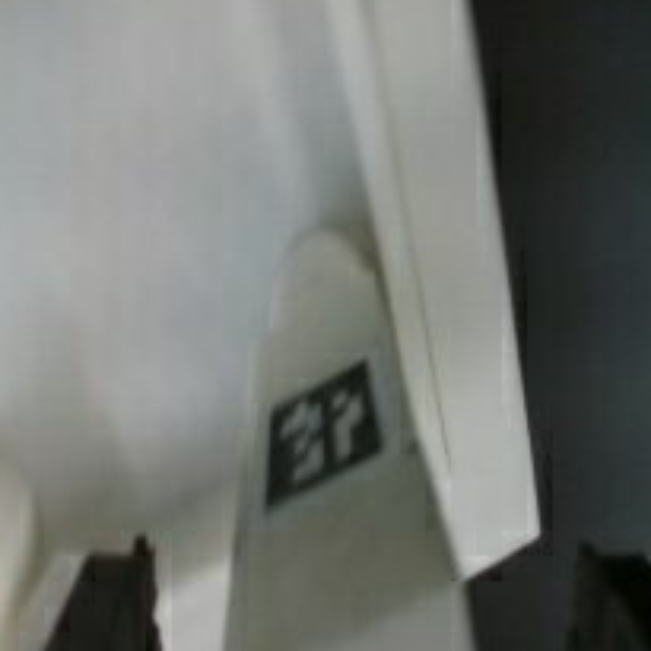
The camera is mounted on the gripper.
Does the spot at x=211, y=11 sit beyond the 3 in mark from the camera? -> Yes.
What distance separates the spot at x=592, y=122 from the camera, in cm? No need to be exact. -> 15 cm.
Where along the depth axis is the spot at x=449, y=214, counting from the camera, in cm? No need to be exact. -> 12 cm.
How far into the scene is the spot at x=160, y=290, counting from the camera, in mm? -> 149 mm.
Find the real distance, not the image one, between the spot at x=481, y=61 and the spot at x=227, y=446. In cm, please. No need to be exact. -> 10 cm.
